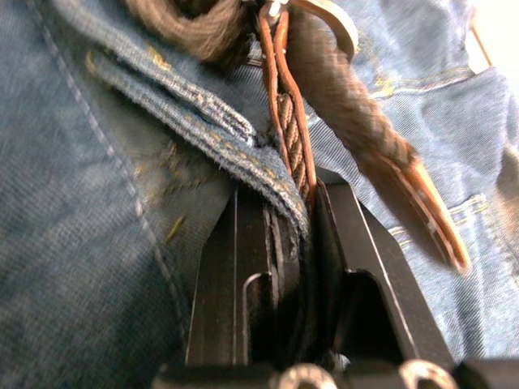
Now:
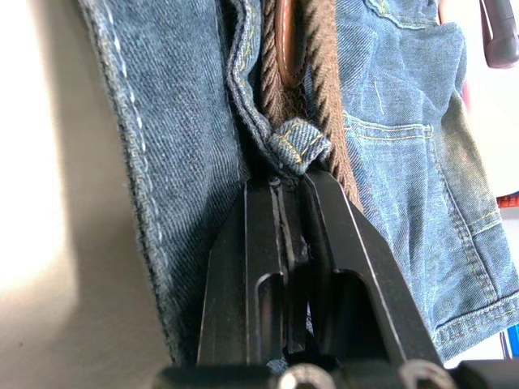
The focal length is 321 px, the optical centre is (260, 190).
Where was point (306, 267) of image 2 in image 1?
on the gripper
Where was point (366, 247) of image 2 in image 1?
on the gripper
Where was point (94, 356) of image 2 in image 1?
out of view
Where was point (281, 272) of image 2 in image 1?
on the gripper
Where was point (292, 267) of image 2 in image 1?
on the gripper
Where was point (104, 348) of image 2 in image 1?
out of view
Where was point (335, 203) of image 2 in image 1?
on the gripper
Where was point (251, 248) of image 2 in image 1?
on the gripper
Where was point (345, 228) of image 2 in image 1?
on the gripper
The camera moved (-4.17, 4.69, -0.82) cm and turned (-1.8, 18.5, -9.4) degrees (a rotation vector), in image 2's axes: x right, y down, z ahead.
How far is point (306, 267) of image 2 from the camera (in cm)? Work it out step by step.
Same point in image 1: it moves with the camera, so can't triangulate
Depth by eye ~ 6.4 cm
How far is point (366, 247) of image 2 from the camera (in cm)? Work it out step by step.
Same point in image 1: it moves with the camera, so can't triangulate
Depth by eye ~ 6.2 cm
